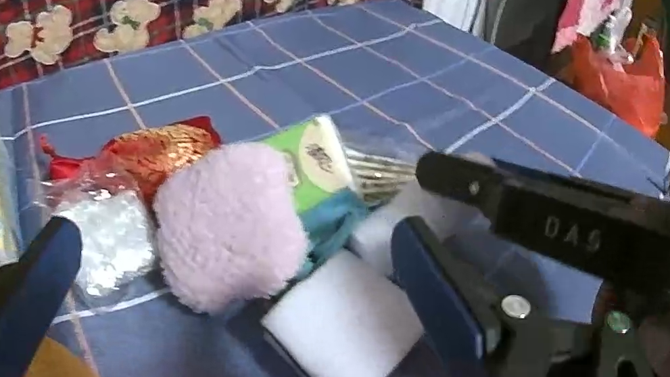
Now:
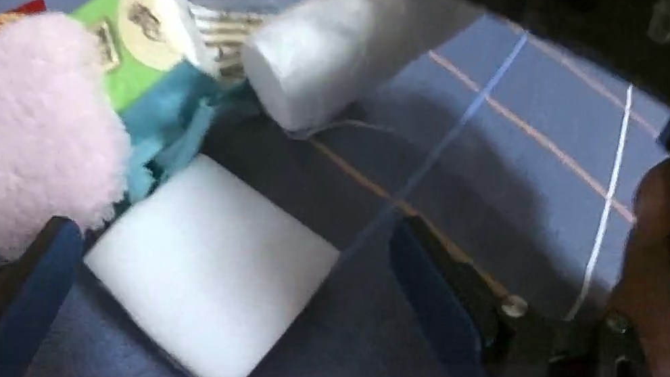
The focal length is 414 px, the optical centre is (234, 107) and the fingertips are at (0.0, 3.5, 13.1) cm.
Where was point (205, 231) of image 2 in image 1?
[346, 300]
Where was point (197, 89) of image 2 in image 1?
[350, 206]
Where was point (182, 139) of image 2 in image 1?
[334, 238]
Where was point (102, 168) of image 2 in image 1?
[294, 253]
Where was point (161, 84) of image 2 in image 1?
[327, 201]
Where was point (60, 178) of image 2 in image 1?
[264, 256]
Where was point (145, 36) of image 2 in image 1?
[319, 167]
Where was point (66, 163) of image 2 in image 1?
[270, 247]
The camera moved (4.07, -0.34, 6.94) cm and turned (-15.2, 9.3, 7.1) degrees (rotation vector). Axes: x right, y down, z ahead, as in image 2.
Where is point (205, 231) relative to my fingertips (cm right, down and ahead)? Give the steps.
In image 1: (346, 300)
Lens distortion: too large to triangulate
Depth ≈ 11.4 cm
Right of the camera = (x - centre x) * depth / focal length = (205 - 234) * 11.4 / 414 = -0.8 cm
Down from the camera = (y - centre y) * depth / focal length = (231 - 107) * 11.4 / 414 = 3.4 cm
From the fingertips = (right, down, depth) - fingertips = (-0.8, 3.4, 11.4) - (0.0, 3.5, 13.1) = (-0.8, -0.1, -1.7) cm
Would closing now pinch that exact spot? yes
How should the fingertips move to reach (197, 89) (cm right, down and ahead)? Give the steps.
In image 1: (350, 206)
Lens distortion: too large to triangulate
Depth ≈ 14.0 cm
Right of the camera = (x - centre x) * depth / focal length = (197 - 234) * 14.0 / 414 = -1.3 cm
Down from the camera = (y - centre y) * depth / focal length = (89 - 107) * 14.0 / 414 = -0.6 cm
From the fingertips = (right, down, depth) - fingertips = (-1.3, -0.6, 14.0) - (0.0, 3.5, 13.1) = (-1.3, -4.1, 0.9) cm
Would closing now pinch that exact spot? no
